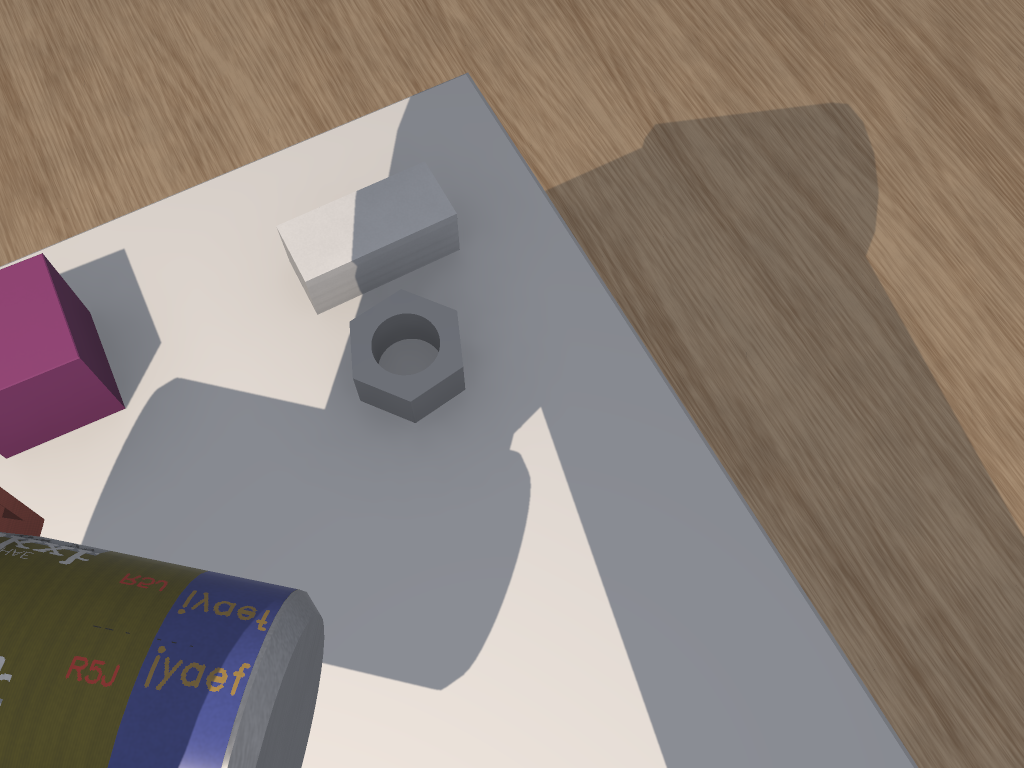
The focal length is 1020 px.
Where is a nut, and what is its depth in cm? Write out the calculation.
Pixel: (397, 327)
Opposite edges: (399, 290), (413, 421)
Size in pixels = √((413 - 399)² + (421 - 290)²) = 132 px
Real size ≈ 4.8 cm
Distance = focal length · real size / size in pixels = 1020 · 4.8 / 132 = 37.1 cm
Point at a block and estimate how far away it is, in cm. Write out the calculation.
Pixel: (370, 237)
Opposite edges: (295, 271), (448, 201)
Size in pixels = √((448 - 295)² + (271 - 201)²) = 168 px
Real size ≈ 6.1 cm
Distance = focal length · real size / size in pixels = 1020 · 6.1 / 168 = 37.0 cm
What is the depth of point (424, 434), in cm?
36.7
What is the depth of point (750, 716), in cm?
32.9
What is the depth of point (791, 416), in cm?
119.4
